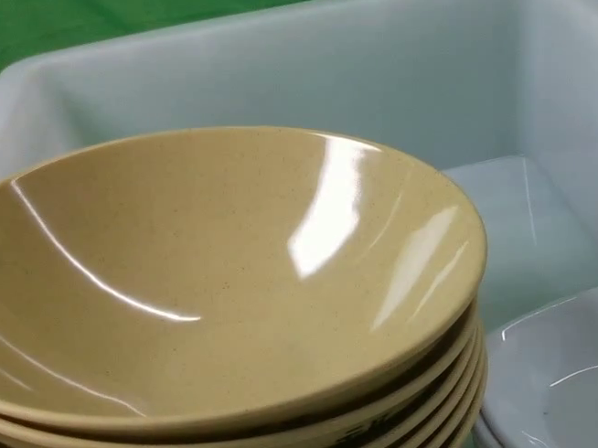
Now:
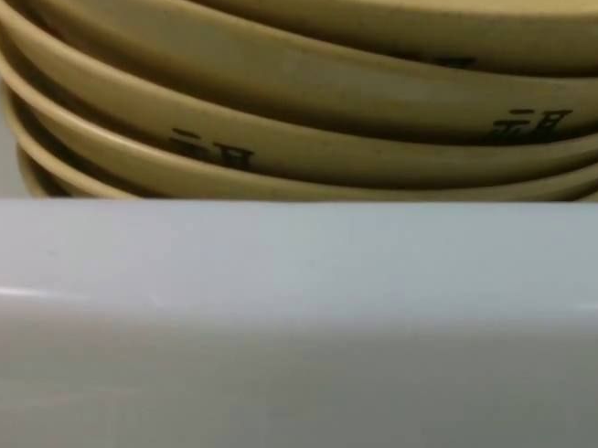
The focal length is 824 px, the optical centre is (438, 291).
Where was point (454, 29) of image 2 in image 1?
[288, 408]
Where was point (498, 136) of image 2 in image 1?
[342, 444]
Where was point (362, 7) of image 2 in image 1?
[220, 418]
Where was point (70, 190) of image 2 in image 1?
out of view
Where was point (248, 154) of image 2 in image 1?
out of view
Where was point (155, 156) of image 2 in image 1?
out of view
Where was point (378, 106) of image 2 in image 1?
out of view
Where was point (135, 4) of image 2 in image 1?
[61, 447]
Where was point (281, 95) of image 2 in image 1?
out of view
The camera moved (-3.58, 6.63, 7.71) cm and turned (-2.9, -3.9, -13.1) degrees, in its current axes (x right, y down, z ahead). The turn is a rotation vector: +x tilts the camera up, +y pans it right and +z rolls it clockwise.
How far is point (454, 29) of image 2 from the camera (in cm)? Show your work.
Same point in image 1: (288, 408)
Lens distortion: small
Corrected for the turn = (288, 408) rotated by (2.9, 3.9, 13.1) degrees = (328, 335)
Parallax in y = 335 − 29 = 306 px
Pixels from centre = 335 − 291 = 44 px
Depth = (focal length × move down − pixels from centre × move ahead) / parallax = (824 × 6.63 − 44 × 7.71) / 306 = (5463.12 − 339.24) / 306 = 5123.88 / 306 = 16.7 cm
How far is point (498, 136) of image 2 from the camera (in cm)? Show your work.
Same point in image 1: (342, 444)
Lens distortion: small
Corrected for the turn = (342, 444) rotated by (2.9, 3.9, 13.1) degrees = (372, 382)
Parallax in y = 382 − 136 = 246 px
Pixels from centre = 382 − 291 = 91 px
Depth = (focal length × move down − pixels from centre × move ahead) / parallax = (824 × 6.63 − 91 × 7.71) / 246 = (5463.12 − 701.61) / 246 = 4761.51 / 246 = 19.4 cm
